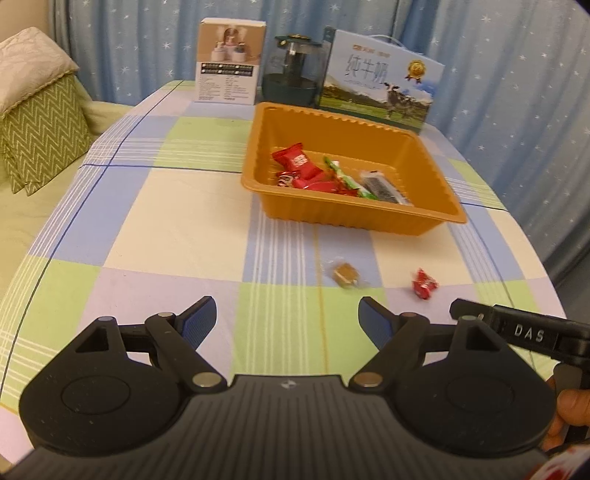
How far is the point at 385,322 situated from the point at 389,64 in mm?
598

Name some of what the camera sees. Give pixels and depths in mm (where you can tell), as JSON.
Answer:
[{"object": "milk carton box", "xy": [379, 81], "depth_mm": 527}, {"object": "orange plastic tray", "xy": [438, 174], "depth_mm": 352}, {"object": "green-white packet", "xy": [345, 177], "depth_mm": 354}, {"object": "white product box", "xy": [230, 62], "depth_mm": 485}, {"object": "dark glass jar", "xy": [295, 70]}, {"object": "dark clear packet", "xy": [383, 186]}]

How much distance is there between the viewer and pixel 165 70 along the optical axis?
85.5 centimetres

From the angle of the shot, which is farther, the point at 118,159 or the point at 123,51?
the point at 123,51

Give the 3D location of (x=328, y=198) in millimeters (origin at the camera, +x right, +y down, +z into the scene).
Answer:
(40, -35, 267)

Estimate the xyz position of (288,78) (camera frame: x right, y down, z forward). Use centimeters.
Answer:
(0.1, -33.3, 52.4)

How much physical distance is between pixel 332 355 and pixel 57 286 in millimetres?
283

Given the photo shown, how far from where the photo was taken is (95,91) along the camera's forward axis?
967 mm

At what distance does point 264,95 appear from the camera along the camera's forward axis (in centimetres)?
55.7

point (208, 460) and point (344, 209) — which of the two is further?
point (344, 209)

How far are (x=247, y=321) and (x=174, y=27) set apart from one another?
1022 mm

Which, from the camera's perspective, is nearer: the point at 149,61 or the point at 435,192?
the point at 435,192

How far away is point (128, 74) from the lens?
90.1cm

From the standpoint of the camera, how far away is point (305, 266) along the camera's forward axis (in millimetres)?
287

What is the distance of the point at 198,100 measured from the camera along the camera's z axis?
1.756 feet

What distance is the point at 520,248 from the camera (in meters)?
0.38

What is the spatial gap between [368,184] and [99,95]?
1352 mm

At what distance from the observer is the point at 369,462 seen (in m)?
0.04
